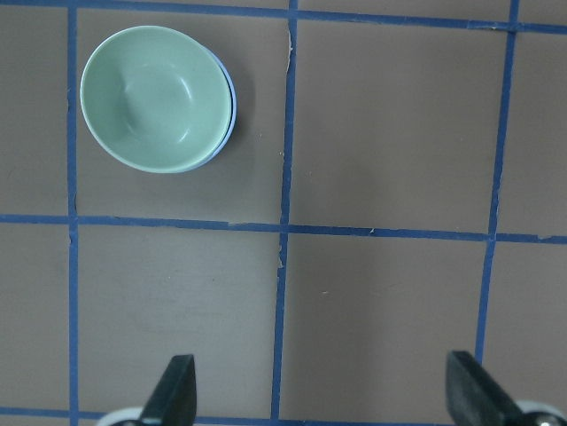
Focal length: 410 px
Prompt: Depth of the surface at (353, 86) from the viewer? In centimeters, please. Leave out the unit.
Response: 46.2

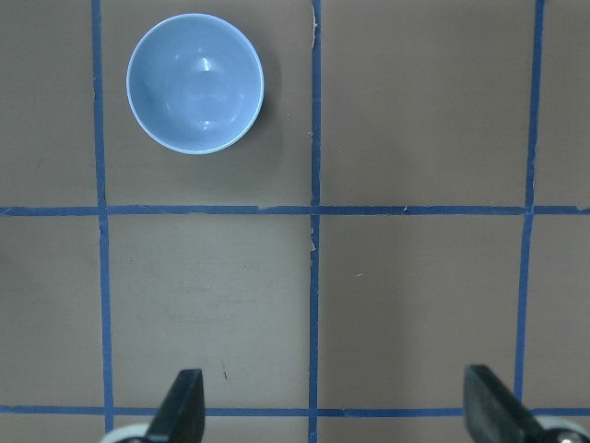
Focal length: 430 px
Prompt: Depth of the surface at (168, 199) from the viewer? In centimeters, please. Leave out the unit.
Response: 48.6

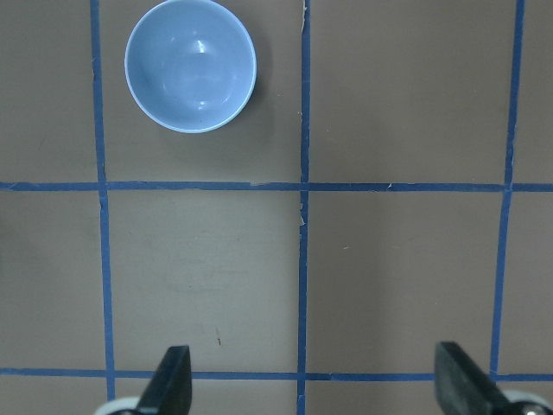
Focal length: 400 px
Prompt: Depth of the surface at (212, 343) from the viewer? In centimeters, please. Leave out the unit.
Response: 50.3

